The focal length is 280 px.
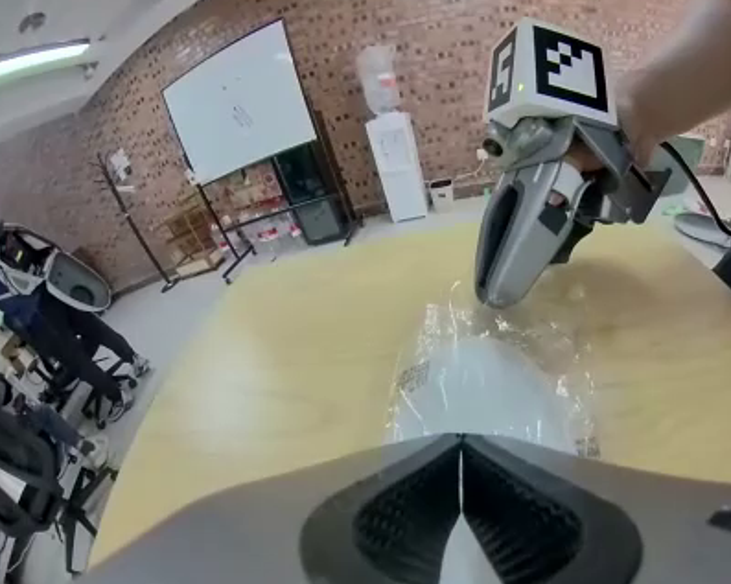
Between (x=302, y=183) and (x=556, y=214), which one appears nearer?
(x=556, y=214)

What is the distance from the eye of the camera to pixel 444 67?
1.77 meters

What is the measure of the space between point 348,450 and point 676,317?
26.1 centimetres

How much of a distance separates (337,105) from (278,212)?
1.00 metres

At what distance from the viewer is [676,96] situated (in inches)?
3.90

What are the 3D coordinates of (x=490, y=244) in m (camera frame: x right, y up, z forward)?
(0.091, 0.037, 0.191)

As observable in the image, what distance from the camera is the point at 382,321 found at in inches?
10.04

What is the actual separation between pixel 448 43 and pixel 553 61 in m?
2.38

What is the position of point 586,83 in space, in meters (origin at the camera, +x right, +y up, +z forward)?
(0.117, 0.127, 0.106)

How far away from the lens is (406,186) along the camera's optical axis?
84.38 inches

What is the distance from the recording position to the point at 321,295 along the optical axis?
12.88 inches

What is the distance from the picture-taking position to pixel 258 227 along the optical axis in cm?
256.1

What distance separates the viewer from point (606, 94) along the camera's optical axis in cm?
10.4

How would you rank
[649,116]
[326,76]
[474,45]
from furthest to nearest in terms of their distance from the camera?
[326,76]
[474,45]
[649,116]

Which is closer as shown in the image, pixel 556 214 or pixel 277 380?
pixel 556 214

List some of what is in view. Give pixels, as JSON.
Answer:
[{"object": "clear plastic bag", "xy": [579, 395]}]

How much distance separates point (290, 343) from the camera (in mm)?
277

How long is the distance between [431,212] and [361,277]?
2147 mm
